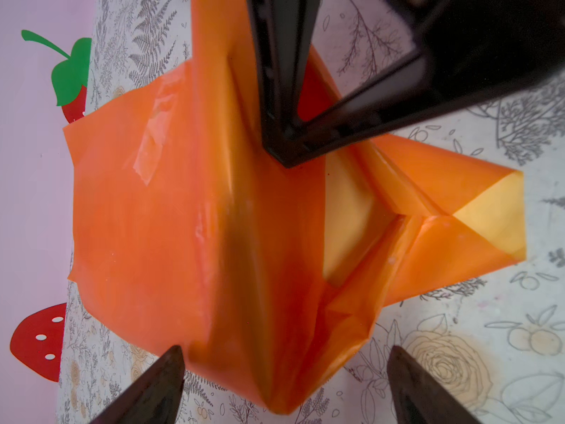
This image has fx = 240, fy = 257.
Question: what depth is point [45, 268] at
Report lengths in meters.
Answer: about 0.413 m

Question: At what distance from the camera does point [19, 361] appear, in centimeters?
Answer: about 40.4 cm

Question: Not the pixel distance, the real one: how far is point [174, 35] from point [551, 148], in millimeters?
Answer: about 314 mm

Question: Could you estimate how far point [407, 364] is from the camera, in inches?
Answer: about 3.1 in

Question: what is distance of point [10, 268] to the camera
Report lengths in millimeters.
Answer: about 379 mm

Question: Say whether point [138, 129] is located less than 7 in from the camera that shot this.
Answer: yes

